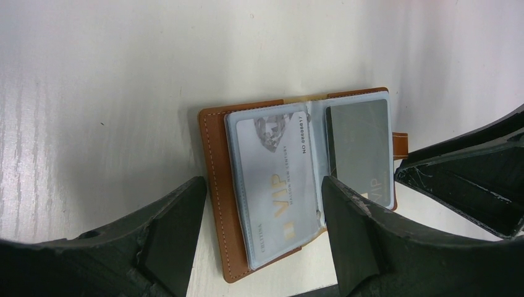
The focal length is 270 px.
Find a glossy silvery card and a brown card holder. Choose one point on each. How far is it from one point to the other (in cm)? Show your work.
Glossy silvery card: pixel (275, 182), depth ≈ 16.2 cm
Brown card holder: pixel (233, 256), depth ≈ 15.5 cm
Difference in the image plane ≈ 4.9 cm
Depth difference = 16.2 - 15.5 = 0.7 cm
Distance = √(difference in the image plane² + depth difference²) = √(4.9² + 0.7²) = 4.9 cm
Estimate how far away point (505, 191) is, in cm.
17.1
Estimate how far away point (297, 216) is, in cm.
17.3
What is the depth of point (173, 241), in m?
0.098
